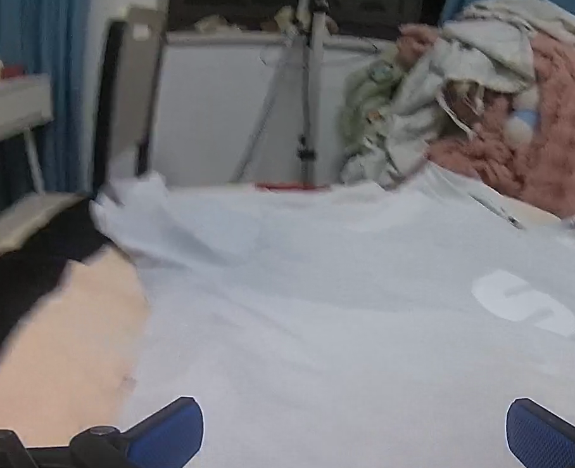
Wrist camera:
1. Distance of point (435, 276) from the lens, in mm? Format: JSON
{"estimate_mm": 401}
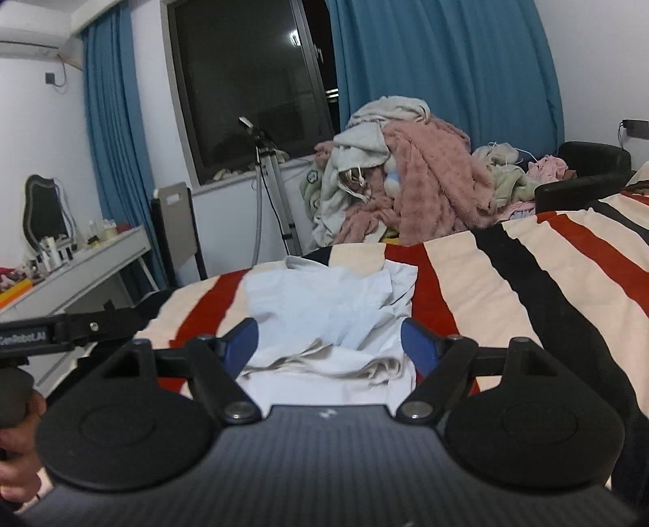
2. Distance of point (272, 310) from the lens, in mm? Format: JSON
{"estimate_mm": 482}
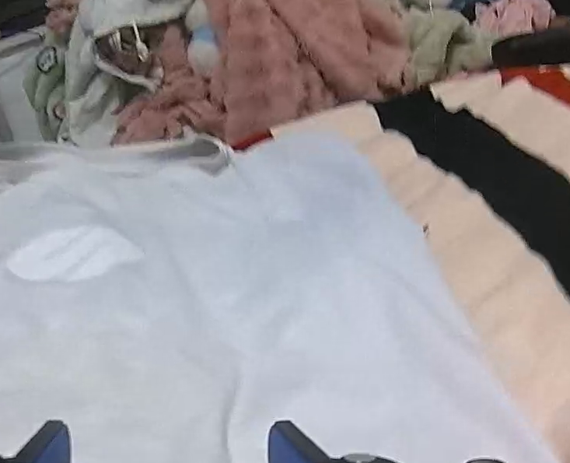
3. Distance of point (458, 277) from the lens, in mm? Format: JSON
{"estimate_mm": 351}
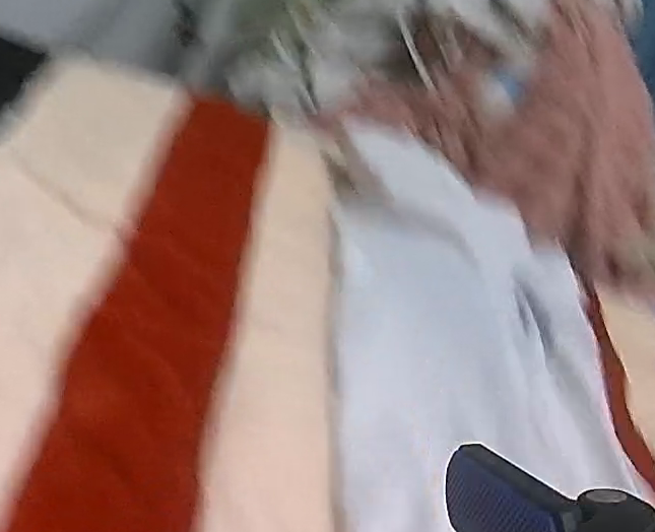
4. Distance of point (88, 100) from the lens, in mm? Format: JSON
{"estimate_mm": 587}
